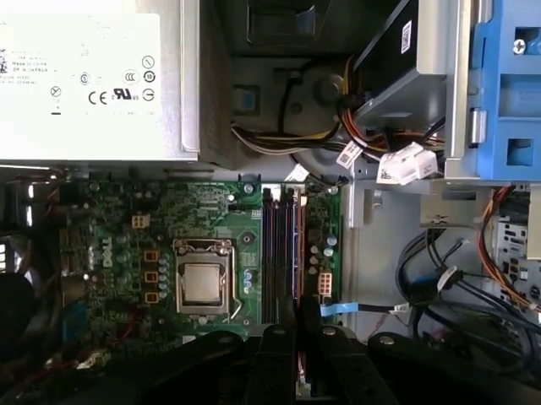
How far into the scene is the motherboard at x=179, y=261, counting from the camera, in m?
0.29 m.
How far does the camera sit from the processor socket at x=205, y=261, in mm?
287 mm.
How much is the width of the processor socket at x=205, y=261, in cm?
5 cm.
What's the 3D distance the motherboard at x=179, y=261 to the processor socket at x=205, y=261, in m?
0.02 m.
